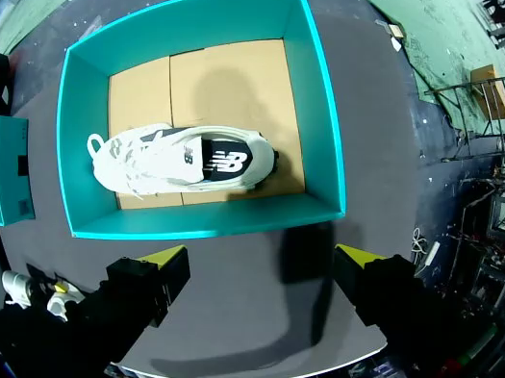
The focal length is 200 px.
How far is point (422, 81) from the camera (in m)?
1.113
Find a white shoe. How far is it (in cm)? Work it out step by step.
Pixel: (180, 158)
Endpoints: (180, 128), (184, 193)
Size in the image = sqrt((184 - 180)^2 + (193 - 128)^2) = 65 px
Real size ≈ 8.0 cm
Distance = focal length * real size / size in the image = 200 * 8.0 / 65 = 24.6 cm
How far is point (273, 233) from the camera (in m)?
0.349
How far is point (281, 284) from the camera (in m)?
0.359
